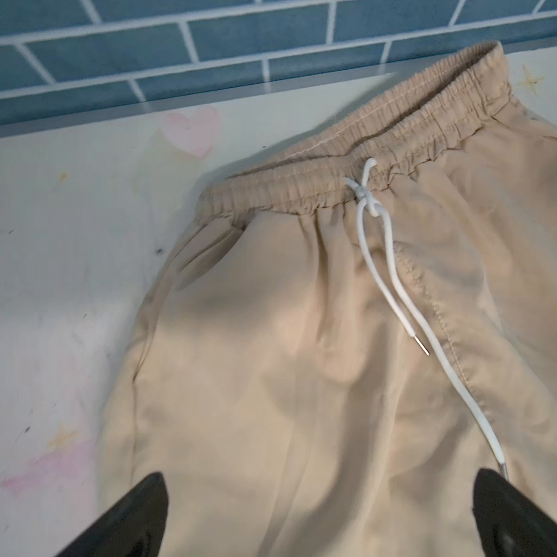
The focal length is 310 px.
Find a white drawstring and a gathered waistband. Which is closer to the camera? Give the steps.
White drawstring: at (365, 198), depth ≈ 26.5 cm
Gathered waistband: at (415, 120), depth ≈ 29.9 cm
Compare the depths: 26.5 < 29.9
Answer: white drawstring
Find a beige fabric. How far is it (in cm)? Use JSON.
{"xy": [307, 432], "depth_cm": 24.4}
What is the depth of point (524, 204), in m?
0.300
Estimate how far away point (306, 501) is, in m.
0.236
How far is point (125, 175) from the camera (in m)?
0.278
